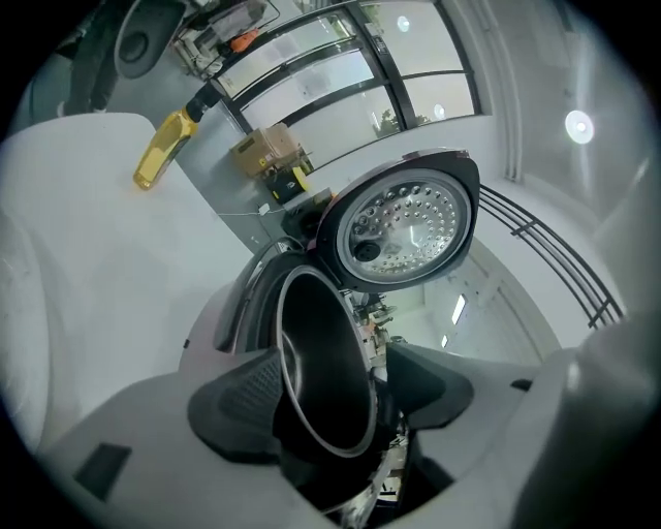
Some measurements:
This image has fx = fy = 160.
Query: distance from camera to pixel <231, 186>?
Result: I'd say 140.9 centimetres.
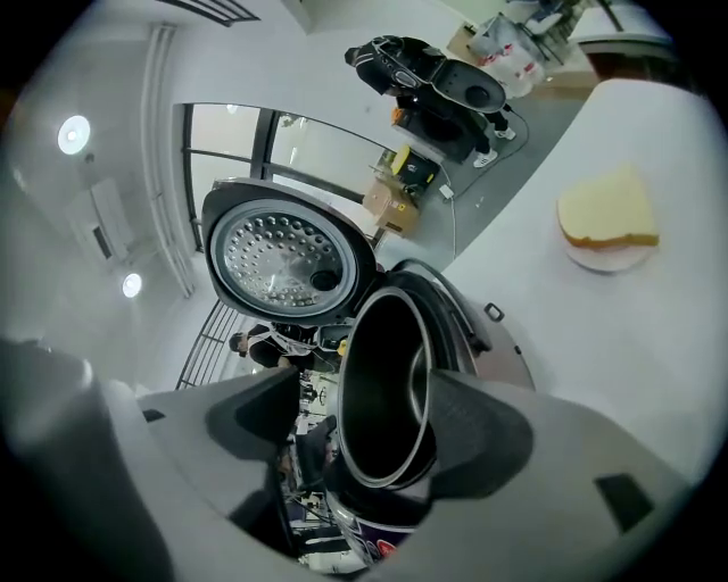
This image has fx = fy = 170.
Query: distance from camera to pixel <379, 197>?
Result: I'd say 230.5 centimetres.
